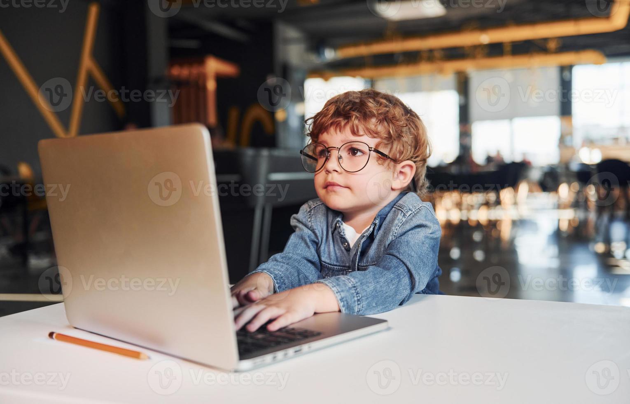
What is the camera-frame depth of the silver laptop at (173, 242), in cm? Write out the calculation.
Edge pixels: (67, 321), (388, 323)
Actual size parallel to the image plane ≈ 31.3 cm
Apparent size = √((388 − 67)² + (323 − 321)²) = 321 px
Focal length ≈ 540 px
Distance from the camera = focal length × actual size ÷ apparent size = 540 × 31.3 ÷ 321 = 52.7 cm
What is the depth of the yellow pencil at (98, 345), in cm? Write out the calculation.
Edge pixels: (48, 334), (148, 357)
Actual size parallel to the image plane ≈ 11.0 cm
Apparent size = √((148 − 48)² + (357 − 334)²) = 103 px
Distance from the camera = focal length × actual size ÷ apparent size = 540 × 11.0 ÷ 103 = 57.7 cm
